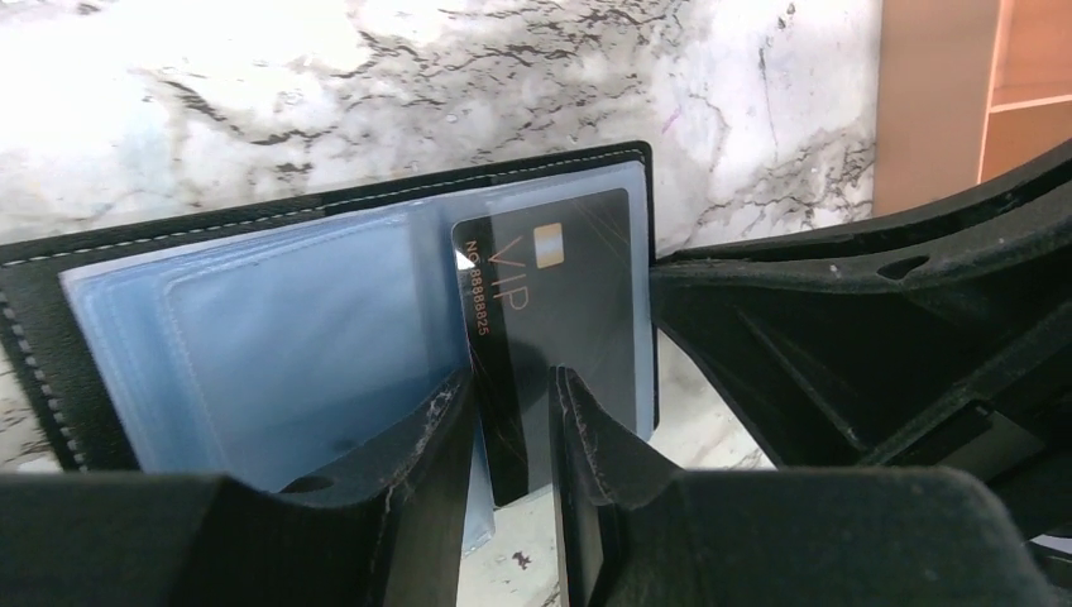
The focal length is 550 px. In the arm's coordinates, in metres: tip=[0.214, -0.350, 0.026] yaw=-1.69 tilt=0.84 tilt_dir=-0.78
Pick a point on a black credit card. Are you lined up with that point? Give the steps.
Black credit card: at (545, 266)
Spot straight below the gripper: (509, 376)
Offset right in the image ≈ 0.012 m
Offset up in the image ≈ 0.030 m
Image right, in the arm's axes = (cos(yaw), sin(yaw)) = (cos(-1.69), sin(-1.69)) = (-0.119, -0.993)
Image up, in the arm's axes = (-sin(yaw), cos(yaw)) = (0.993, -0.119)
Move = offset right × image right + offset up × image up = 0.012 × (-0.119, -0.993) + 0.030 × (0.993, -0.119) = (0.028, -0.015) m
New position = tip + move = (0.214, -0.350) + (0.028, -0.015) = (0.242, -0.365) m
Length of the move = √(0.028² + (-0.015)²) = 0.032 m
Lined up (within 0.02 m)? 0.032 ≥ 0.02, so no
